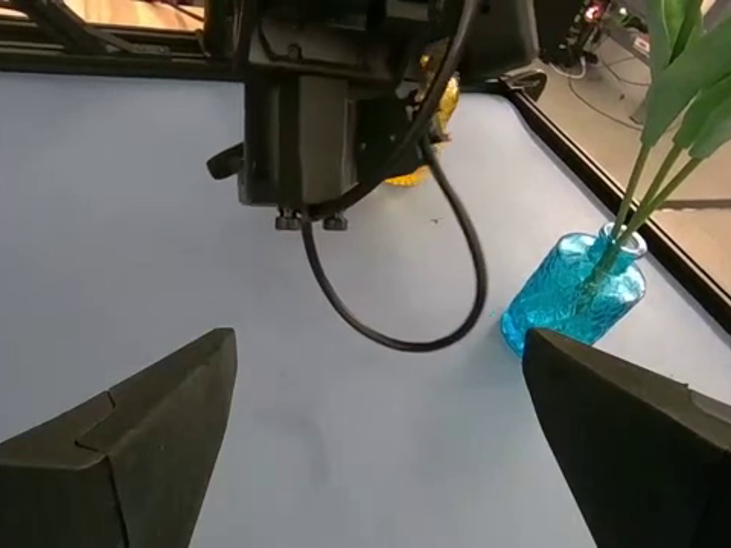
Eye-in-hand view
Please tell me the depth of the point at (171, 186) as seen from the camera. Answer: It's roughly 39.1 cm from the lens.
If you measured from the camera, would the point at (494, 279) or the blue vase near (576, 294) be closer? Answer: The blue vase near (576, 294) is closest.
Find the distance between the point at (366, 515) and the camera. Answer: 26.4 cm or so.
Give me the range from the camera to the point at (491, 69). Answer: Maybe 29.5 cm.
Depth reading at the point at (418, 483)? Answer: Looks like 28.4 cm.
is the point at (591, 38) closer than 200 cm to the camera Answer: No
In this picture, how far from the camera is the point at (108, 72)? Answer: It's 46.9 cm away.
